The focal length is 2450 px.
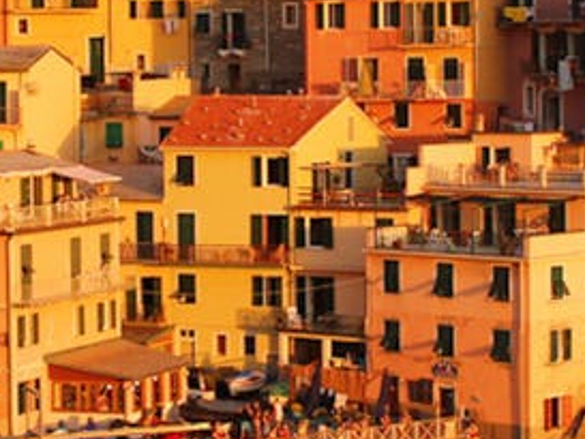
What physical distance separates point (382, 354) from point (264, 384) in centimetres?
300

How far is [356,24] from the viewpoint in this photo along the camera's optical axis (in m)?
61.2

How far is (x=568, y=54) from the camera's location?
192ft

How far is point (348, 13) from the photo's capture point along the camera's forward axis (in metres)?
61.3

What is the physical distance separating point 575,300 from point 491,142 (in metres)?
5.90

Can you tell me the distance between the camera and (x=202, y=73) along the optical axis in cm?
6745

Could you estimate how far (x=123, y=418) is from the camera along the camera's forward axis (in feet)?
169

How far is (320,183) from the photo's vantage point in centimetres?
5644

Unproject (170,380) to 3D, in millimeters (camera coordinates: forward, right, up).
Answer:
(53122, -2642, -3473)

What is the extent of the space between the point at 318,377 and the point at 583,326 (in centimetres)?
599

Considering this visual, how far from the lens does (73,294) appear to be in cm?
5299

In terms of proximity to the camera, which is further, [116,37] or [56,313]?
[116,37]

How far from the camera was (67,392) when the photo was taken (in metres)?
52.2

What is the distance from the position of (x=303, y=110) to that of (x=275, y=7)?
10416mm

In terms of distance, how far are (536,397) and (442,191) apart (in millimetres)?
5624

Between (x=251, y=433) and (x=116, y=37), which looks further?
(x=116, y=37)

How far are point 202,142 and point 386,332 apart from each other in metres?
6.75

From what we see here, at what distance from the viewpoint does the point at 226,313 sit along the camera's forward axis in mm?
56746

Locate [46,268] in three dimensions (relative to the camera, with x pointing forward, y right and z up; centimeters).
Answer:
(5234, -526, -105)

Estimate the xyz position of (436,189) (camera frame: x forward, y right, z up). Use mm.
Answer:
(54622, 3198, 670)

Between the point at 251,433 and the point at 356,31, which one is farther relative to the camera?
the point at 356,31
